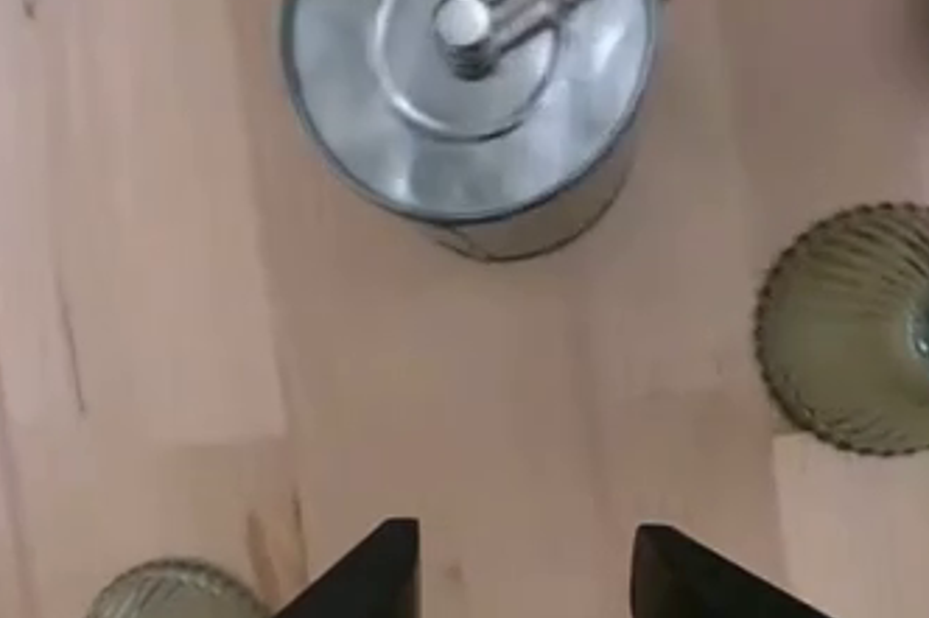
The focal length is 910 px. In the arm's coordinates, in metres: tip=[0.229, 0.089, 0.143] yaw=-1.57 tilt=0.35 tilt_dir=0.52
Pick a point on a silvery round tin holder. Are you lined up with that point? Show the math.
Silvery round tin holder: pixel (463, 51)
Going straight down, the gripper lands at: (584, 443)
Gap right in the image ~ -0.021 m
Gap up in the image ~ 0.084 m
Image right, in the arm's axes = (cos(yaw), sin(yaw)) = (cos(-1.57), sin(-1.57)) = (0.001, -1.000)
Image up, in the arm's axes = (-sin(yaw), cos(yaw)) = (1.000, 0.001)
Move = gap right * image right + gap up * image up = -0.021 * (0.001, -1.000) + 0.084 * (1.000, 0.001) = (0.084, 0.021) m
New position = tip + move = (0.229, 0.089) + (0.084, 0.021) = (0.313, 0.110) m
Distance to move = sqrt(0.084**2 + 0.021**2) = 0.087 m
Lined up (within 0.02 m)? 0.087 >= 0.02, so no
